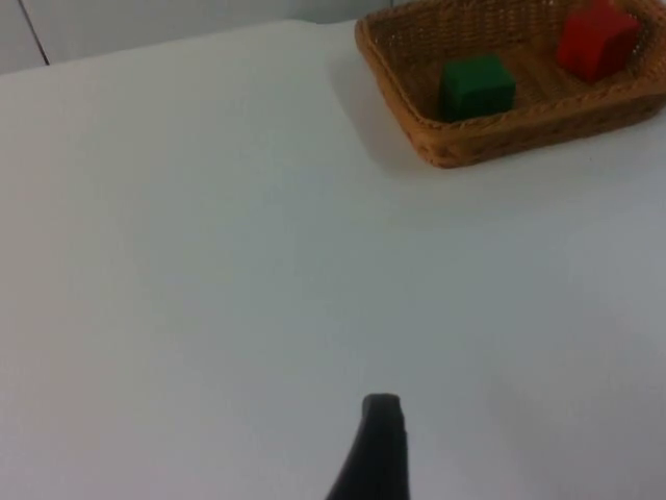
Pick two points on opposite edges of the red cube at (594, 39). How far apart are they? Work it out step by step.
Physical size ~ 6.9 cm
Opposite edges: (565, 25), (628, 57)
Size in pixels = sqrt((628 - 565)**2 + (57 - 25)**2) = 71 px
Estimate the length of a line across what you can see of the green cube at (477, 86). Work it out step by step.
Physical size ~ 6.7 cm
Opposite edges: (439, 93), (514, 80)
Size in pixels = sqrt((514 - 439)**2 + (93 - 80)**2) = 76 px
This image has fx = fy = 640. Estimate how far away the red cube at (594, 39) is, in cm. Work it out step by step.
Distance = focal length * physical size / size in pixels = 640 * 6.9 / 71 = 62.2 cm
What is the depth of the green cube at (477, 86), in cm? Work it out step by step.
Distance = focal length * physical size / size in pixels = 640 * 6.7 / 76 = 56.4 cm
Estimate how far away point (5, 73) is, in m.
0.684
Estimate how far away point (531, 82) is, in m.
0.633
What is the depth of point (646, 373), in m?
0.439
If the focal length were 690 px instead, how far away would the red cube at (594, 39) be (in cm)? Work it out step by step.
Distance = focal length * physical size / size in pixels = 690 * 6.9 / 71 = 67.1 cm
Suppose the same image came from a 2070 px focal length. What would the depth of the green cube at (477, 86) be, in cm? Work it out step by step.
Distance = focal length * physical size / size in pixels = 2070 * 6.7 / 76 = 182.5 cm
